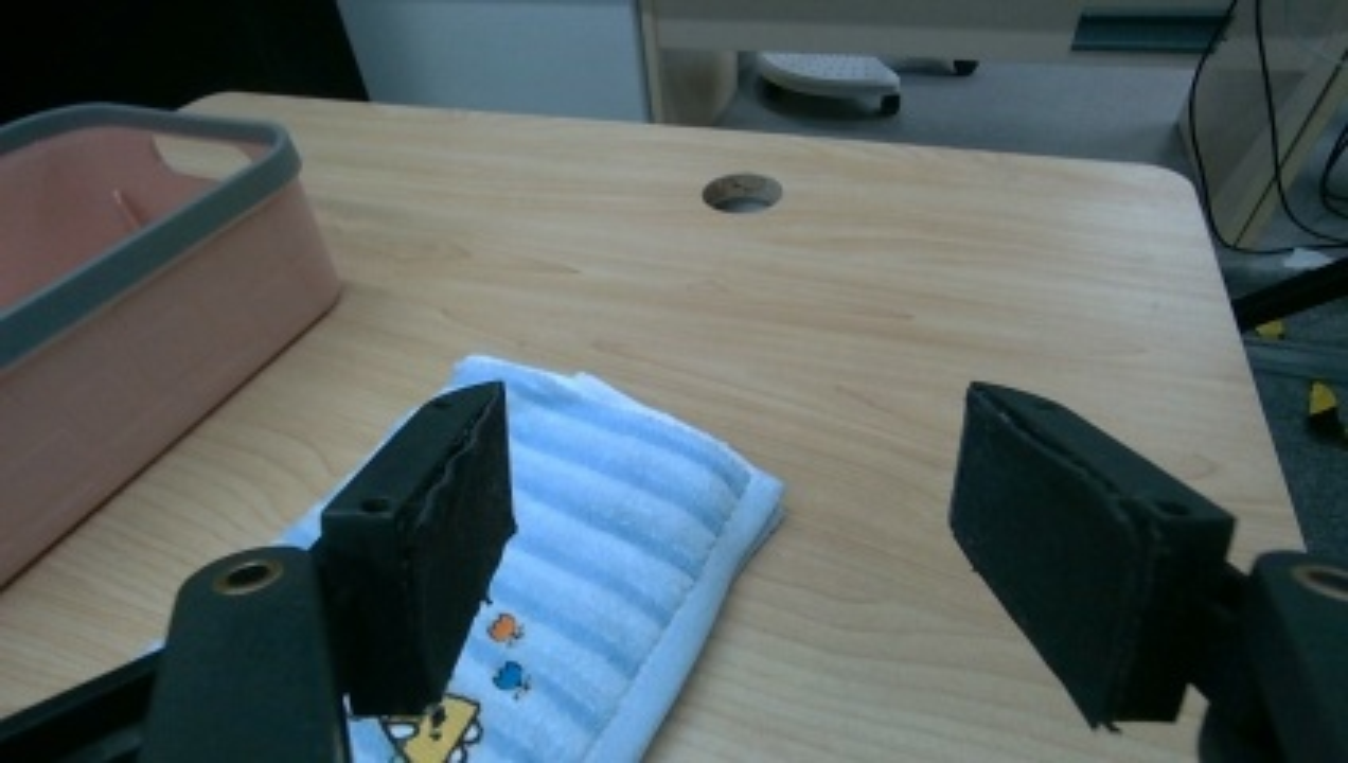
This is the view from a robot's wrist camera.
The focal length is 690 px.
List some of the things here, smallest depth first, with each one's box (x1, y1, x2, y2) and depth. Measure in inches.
blue folded towel: [350, 356, 782, 763], 9.0 in
pink plastic basket: [0, 105, 340, 585], 10.7 in

